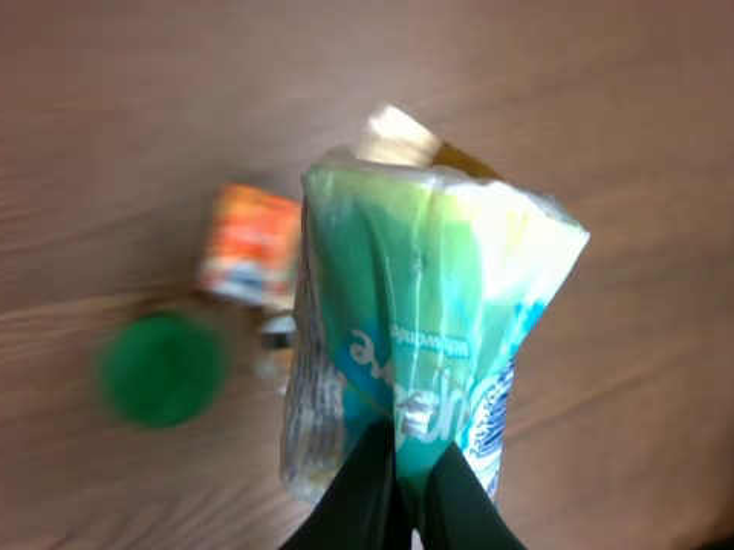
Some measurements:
distance from camera to the spot at 412,217? Answer in millimeters. Number only.
82
distance from camera to the spot at 719,222? Answer in millimeters. Number only.
435
distance from camera to the spot at 23,416? Answer in millimeters. Number only.
363
distance from camera to the spot at 627,399? Answer in millimeters. Number only.
439
distance from camera to the spot at 142,66? Answer in millimeters. Number only.
351
